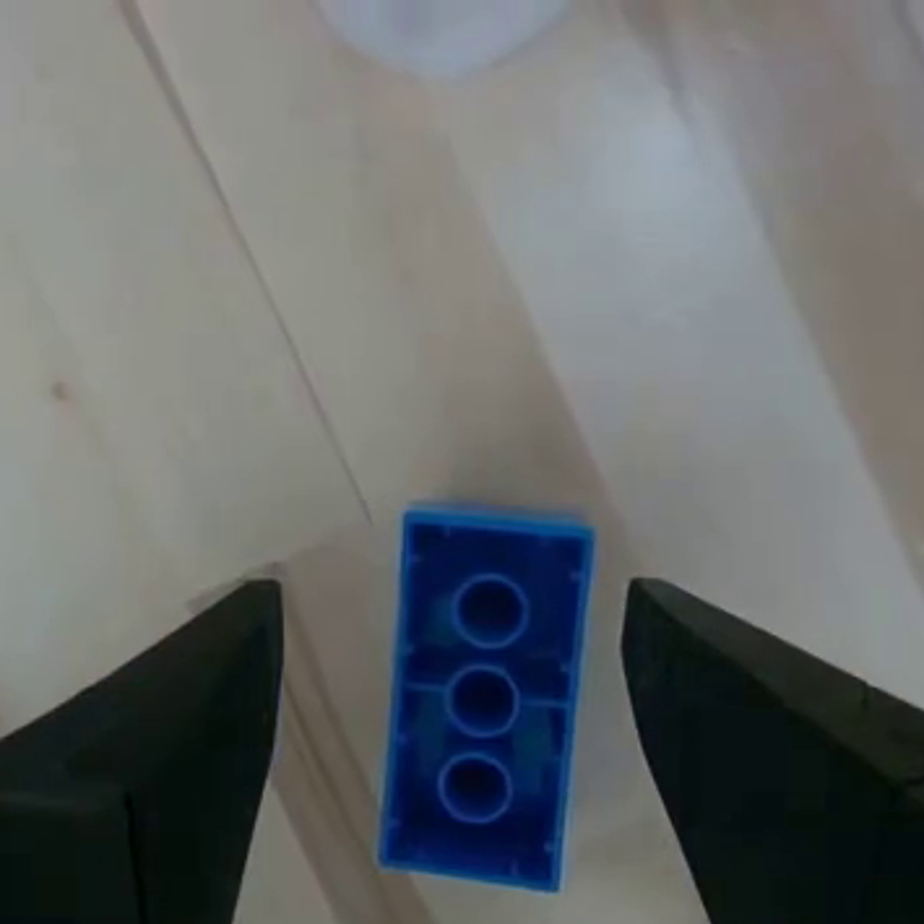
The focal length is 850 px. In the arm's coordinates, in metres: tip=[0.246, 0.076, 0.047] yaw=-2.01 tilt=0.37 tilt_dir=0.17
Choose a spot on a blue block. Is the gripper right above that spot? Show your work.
Blue block: pixel (485, 688)
Spot straight below the gripper: (487, 573)
Gap right in the picture: about 0.000 m
Gap up in the picture: about -0.020 m
Picture right, in the arm's axes = (cos(yaw), sin(yaw)) = (cos(-2.01), sin(-2.01)) = (-0.425, -0.905)
Picture up, in the arm's axes = (-sin(yaw), cos(yaw)) = (0.905, -0.425)
Move = gap right * picture right + gap up * picture up = 0.000 * (-0.425, -0.905) + (-0.020) * (0.905, -0.425) = (-0.018, 0.009) m
New position = tip + move = (0.246, 0.076) + (-0.018, 0.009) = (0.228, 0.085) m
Distance to move = sqrt((-0.018)^2 + 0.009^2) = 0.02012 m
Lined up (within 0.02 m)? 0.02012 >= 0.02, so no
